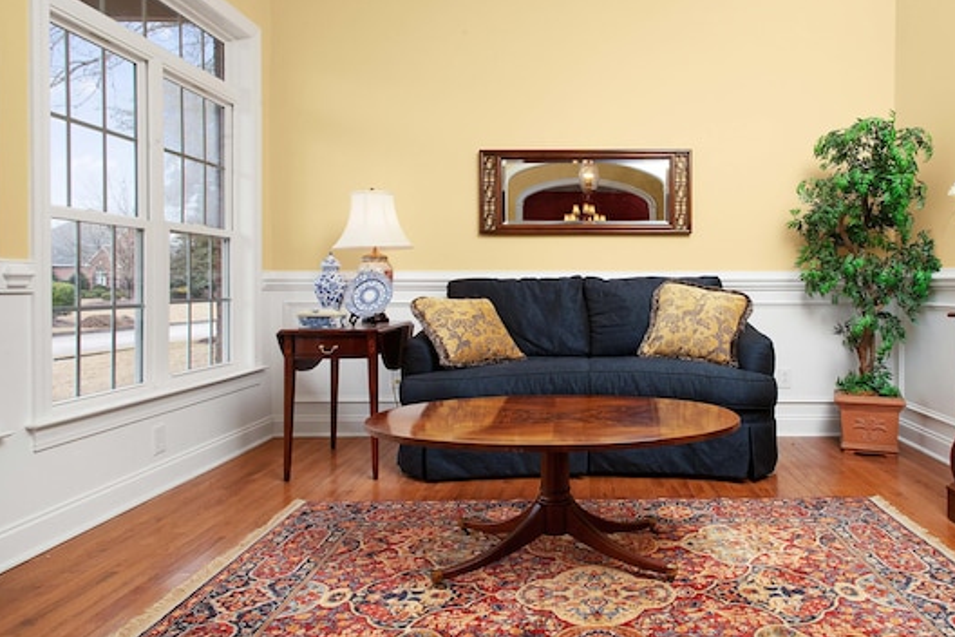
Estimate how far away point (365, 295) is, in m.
3.379
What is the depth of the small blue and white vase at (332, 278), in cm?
337.7
